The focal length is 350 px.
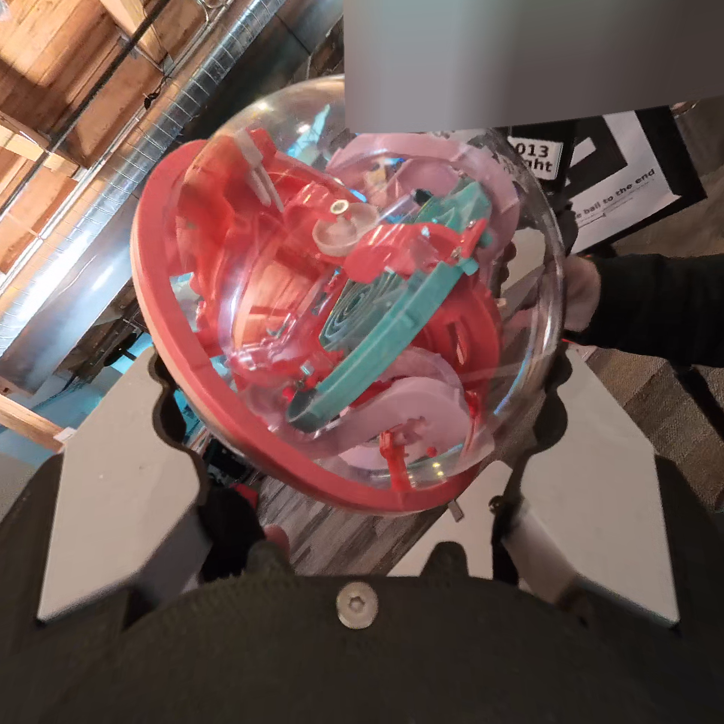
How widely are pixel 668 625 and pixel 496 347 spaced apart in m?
0.069

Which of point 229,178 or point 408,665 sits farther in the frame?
point 229,178

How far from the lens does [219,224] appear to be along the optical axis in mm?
102

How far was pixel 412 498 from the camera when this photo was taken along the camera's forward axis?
0.339 feet

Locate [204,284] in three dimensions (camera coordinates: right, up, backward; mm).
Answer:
(-44, 22, -97)

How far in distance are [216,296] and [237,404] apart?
33 millimetres

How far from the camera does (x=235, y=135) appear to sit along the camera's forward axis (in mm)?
106

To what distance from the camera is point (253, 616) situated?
0.047 m

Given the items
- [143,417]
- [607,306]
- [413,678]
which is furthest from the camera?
[607,306]

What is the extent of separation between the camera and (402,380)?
0.098 meters

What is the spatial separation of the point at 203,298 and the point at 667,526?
116 mm

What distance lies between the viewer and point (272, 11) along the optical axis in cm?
301.0

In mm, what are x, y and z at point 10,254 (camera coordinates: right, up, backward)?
(-3308, 1016, -3249)

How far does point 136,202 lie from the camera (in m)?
3.588

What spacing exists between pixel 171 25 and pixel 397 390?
14.910 ft

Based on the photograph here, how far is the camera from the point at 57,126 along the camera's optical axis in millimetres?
3064

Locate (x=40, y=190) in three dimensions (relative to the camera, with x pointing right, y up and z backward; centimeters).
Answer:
(-291.5, 155.6, -313.1)

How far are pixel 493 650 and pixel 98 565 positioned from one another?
0.062 metres

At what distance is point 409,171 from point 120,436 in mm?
108

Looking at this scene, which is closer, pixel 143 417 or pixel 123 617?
pixel 123 617

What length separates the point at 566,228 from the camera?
0.775ft

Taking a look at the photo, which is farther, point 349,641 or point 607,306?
point 607,306

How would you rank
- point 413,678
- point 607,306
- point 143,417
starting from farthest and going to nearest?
point 607,306
point 143,417
point 413,678
